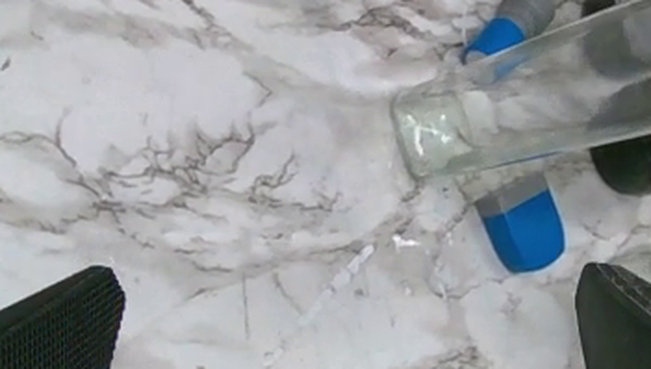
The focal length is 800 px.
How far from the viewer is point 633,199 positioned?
540 millimetres

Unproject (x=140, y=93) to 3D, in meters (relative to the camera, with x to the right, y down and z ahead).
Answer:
(-0.088, -0.044, 0.394)

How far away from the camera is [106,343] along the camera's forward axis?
14.3cm

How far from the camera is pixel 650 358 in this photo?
0.362 ft

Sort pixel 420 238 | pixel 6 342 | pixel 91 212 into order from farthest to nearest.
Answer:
pixel 420 238 → pixel 91 212 → pixel 6 342

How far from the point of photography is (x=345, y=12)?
457mm

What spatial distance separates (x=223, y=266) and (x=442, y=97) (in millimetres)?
158

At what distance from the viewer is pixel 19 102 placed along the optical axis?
0.368 m

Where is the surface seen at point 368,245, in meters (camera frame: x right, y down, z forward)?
(0.024, 0.033, 0.438)

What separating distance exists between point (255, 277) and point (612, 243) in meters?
0.256

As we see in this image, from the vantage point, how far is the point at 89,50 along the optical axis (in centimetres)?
38.6

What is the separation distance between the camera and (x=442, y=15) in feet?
1.602

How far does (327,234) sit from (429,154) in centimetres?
8.2

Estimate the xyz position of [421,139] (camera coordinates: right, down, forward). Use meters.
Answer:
(0.057, -0.026, 0.464)

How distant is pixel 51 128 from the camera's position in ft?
1.221

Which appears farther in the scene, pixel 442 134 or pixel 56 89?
pixel 442 134

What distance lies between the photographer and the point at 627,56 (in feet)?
1.020

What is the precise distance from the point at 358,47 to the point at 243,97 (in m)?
0.079

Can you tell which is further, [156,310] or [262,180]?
[262,180]

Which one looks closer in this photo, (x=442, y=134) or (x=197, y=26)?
(x=197, y=26)

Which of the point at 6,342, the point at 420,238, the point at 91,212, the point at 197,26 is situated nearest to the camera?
the point at 6,342

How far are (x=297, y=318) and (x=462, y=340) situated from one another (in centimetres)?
10.5

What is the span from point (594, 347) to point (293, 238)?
0.287 m
